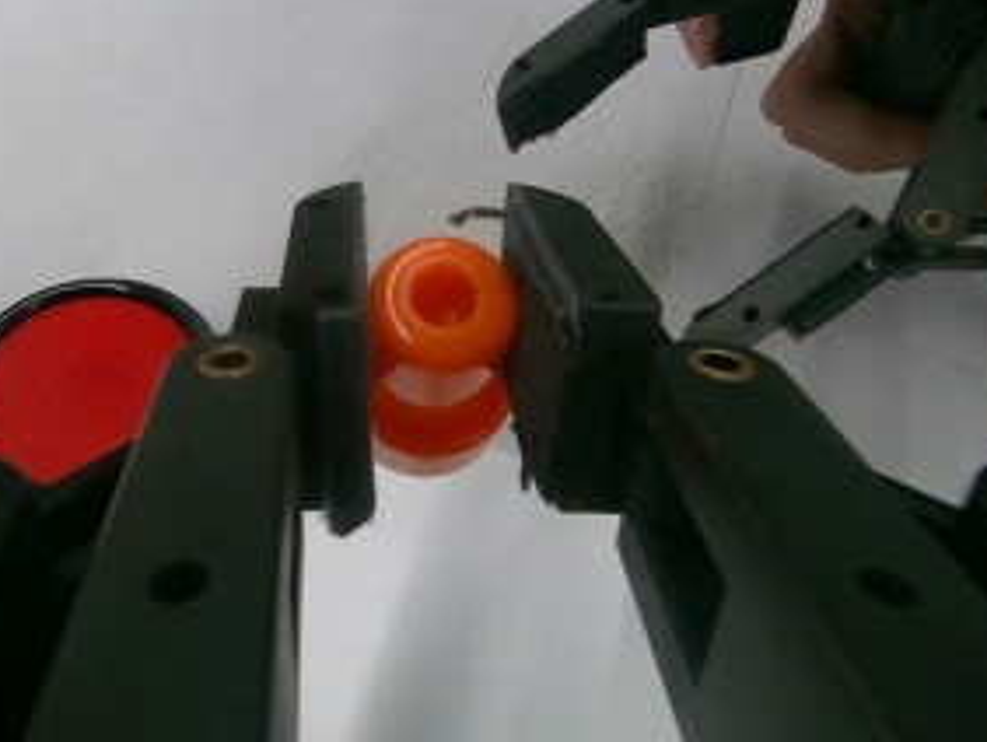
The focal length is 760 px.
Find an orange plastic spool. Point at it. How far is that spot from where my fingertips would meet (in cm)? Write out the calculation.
Where the fingertips would meet: at (415, 289), depth ~ 10.8 cm
Orange plastic spool: at (446, 313), depth ~ 10.7 cm
Forward = object depth - fingertip depth = 10.7 - 10.8 = -0.1 cm
Right of the fingertips ~ 0.4 cm
Down from the fingertips ~ 0.3 cm
Total distance = sqrt(forward**2 + right**2 + down**2) = sqrt((-0.1)**2 + 0.4**2 + 0.3**2) = 0.5 cm
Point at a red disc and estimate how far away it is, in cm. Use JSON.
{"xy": [75, 365], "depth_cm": 19.6}
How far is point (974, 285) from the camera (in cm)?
26.8
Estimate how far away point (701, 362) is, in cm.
7.9
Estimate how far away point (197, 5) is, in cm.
30.7
